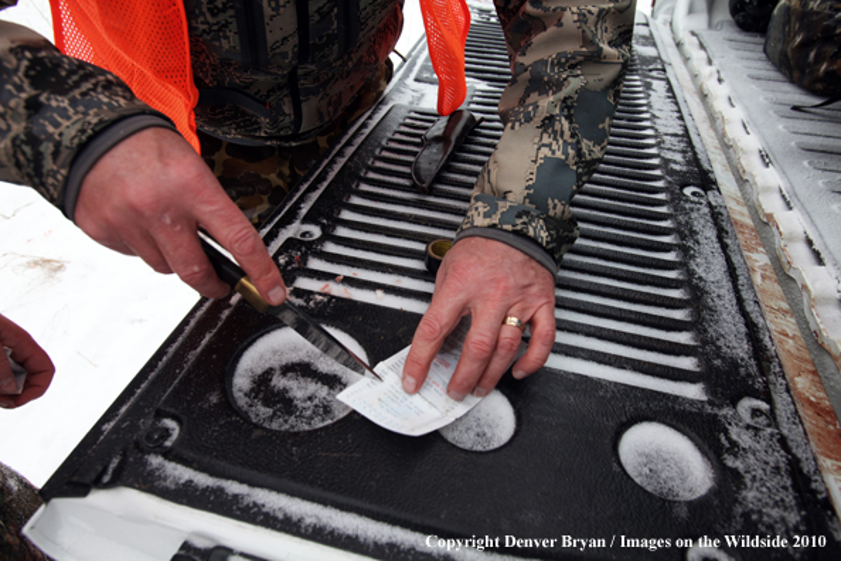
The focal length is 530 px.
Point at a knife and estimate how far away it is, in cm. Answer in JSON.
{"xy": [285, 313], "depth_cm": 39.3}
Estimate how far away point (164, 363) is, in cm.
42.6
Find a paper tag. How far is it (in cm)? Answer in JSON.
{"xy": [416, 404], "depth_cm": 40.4}
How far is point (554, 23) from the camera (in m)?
0.513
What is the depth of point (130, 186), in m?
0.336
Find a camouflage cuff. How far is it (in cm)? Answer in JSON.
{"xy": [521, 223], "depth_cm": 44.4}
